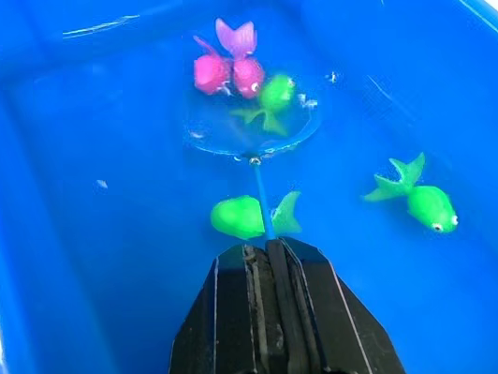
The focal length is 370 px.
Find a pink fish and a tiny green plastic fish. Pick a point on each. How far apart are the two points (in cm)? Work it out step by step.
Pink fish: at (212, 69), depth: about 17.2 cm
Tiny green plastic fish: at (276, 96), depth: about 17.0 cm
Difference across the image: about 3.3 cm
Depth difference = 17.2 - 17.0 = 0.2 cm
Total distance = sqrt(difference across the image^2 + depth difference^2) = sqrt(3.3^2 + 0.2^2) = 3.3 cm
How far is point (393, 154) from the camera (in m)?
0.17
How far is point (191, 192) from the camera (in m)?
0.16
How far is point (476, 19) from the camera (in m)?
0.13
